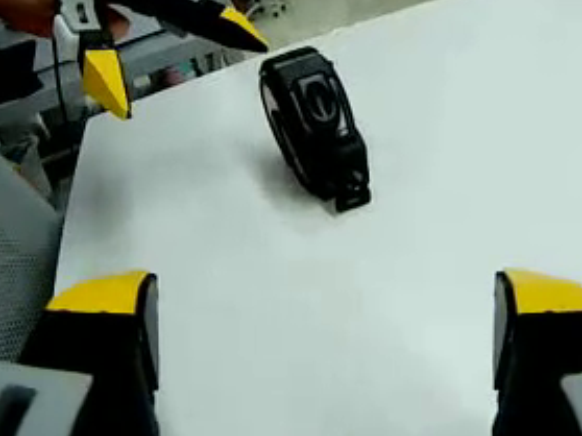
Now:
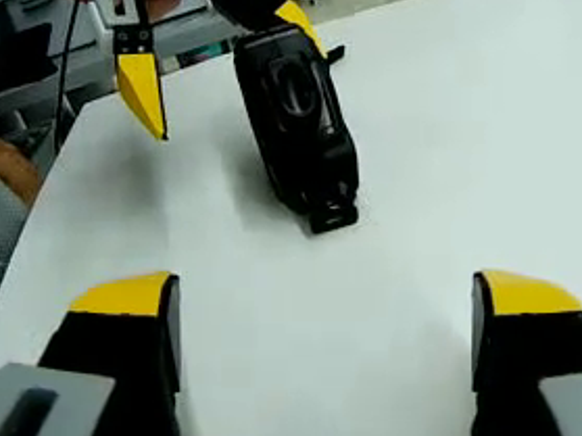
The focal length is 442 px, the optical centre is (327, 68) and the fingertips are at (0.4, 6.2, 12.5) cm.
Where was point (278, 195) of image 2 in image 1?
[304, 185]
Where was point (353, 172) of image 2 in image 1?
[364, 163]
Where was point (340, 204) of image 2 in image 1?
[358, 187]
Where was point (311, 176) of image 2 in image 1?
[333, 168]
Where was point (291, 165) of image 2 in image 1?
[316, 161]
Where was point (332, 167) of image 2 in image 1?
[348, 160]
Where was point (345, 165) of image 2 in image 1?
[357, 158]
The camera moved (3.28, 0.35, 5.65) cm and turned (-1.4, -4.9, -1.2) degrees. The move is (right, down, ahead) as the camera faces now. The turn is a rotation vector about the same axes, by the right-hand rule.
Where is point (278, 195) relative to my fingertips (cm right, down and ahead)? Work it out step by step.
Match in image 1: (304, 185)
Lens distortion: small
Corrected for the turn = (304, 185) rotated by (1.4, 4.9, 1.2) degrees = (340, 173)
Shift in x = 340 - 278 = 62 px
Pixels from centre = 340 - 327 = 13 px
Depth = (focal length * move right - pixels from centre * move ahead) / shift = (442 * 3.28 - 13 * 5.65) / 62 = (1449.76 - 73.45) / 62 = 1376.31 / 62 = 22.2 cm
Right of the camera ≈ -2.5 cm
Down from the camera ≈ 6.6 cm
From the fingertips = (right, down, depth) - fingertips = (-2.5, 6.6, 22.2) - (0.4, 6.2, 12.5) = (-2.9, 0.4, 9.7) cm
If I closed now, would that point be between the fingertips? no
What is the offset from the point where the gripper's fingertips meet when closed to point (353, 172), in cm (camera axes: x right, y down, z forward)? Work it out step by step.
Match in image 1: (364, 163)
Lens distortion: small
Corrected for the turn = (364, 163) rotated by (1.4, 4.9, 1.2) degrees = (400, 154)
Shift in x = 400 - 353 = 47 px
Pixels from centre = 400 - 327 = 73 px
Depth = (focal length * move right - pixels from centre * move ahead) / shift = (442 * 3.28 - 73 * 5.65) / 47 = (1449.76 - 412.45) / 47 = 1037.31 / 47 = 22.1 cm
Right of the camera = (x - centre x) * depth / focal length = (353 - 327) * 22.1 / 442 = 1.3 cm
Down from the camera = (y - centre y) * depth / focal length = (172 - 68) * 22.1 / 442 = 5.2 cm
From the fingertips = (right, down, depth) - fingertips = (1.3, 5.2, 22.1) - (0.4, 6.2, 12.5) = (0.9, -1.0, 9.6) cm
If I closed now, would that point be between the fingertips? no
